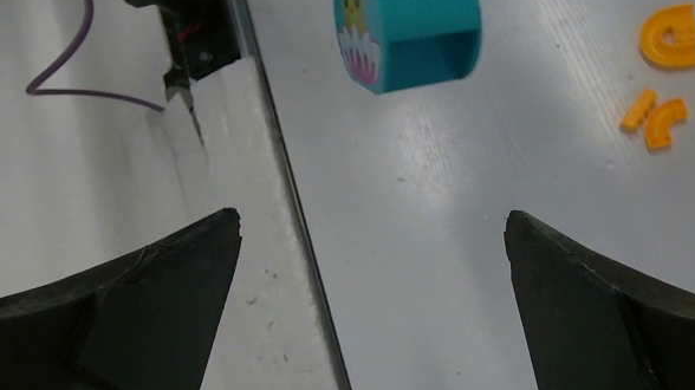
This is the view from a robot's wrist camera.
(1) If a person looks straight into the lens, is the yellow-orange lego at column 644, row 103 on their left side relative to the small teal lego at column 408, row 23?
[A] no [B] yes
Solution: B
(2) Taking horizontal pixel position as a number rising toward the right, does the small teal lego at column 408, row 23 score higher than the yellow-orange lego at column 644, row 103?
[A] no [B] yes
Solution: A
